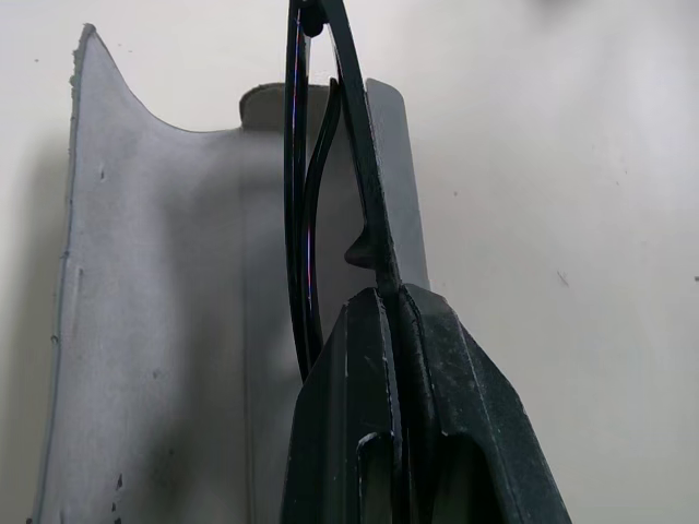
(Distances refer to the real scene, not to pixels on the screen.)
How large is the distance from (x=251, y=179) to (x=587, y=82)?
15.7 centimetres

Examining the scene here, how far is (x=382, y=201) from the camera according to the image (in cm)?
9.2

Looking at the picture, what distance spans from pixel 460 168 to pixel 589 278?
0.211 feet

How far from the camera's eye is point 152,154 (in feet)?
0.447

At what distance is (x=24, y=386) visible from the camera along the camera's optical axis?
0.120m

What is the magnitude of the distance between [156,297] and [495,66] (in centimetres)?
16.7

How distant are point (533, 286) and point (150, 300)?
0.422 ft

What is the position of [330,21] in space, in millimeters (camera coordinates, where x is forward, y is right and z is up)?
(96, -4, 55)

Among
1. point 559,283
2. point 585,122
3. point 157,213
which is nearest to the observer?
point 157,213

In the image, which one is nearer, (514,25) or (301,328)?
(301,328)

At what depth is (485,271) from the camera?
15.6cm

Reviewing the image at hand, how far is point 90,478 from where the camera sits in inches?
3.48

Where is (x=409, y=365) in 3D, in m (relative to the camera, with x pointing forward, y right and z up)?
(0.069, 0.009, -0.016)

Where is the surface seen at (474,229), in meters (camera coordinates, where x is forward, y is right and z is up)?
(0.161, 0.047, 0.013)

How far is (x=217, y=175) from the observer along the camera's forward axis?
0.151m

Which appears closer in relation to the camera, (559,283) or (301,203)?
(301,203)

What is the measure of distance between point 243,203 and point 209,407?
0.068 meters

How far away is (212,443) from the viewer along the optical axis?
0.122 metres

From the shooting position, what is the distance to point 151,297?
0.121 metres

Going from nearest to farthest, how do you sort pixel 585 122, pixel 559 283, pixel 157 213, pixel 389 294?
1. pixel 389 294
2. pixel 157 213
3. pixel 559 283
4. pixel 585 122

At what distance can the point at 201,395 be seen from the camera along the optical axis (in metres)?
0.124

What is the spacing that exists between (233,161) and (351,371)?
0.369ft

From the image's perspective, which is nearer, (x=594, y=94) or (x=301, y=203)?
(x=301, y=203)
